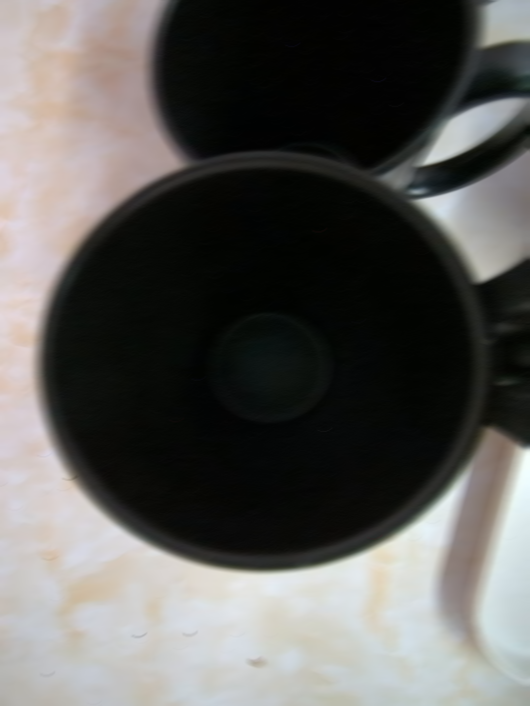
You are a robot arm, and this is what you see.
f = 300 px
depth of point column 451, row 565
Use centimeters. 17.0
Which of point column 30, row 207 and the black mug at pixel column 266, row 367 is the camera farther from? point column 30, row 207
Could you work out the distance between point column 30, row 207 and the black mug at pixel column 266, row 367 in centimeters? 18.4
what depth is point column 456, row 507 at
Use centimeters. 16.9
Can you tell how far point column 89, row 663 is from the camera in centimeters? 19.4
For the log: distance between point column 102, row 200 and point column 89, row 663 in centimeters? 30.9
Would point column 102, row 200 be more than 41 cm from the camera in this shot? no
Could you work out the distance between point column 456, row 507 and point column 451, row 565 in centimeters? 3.3
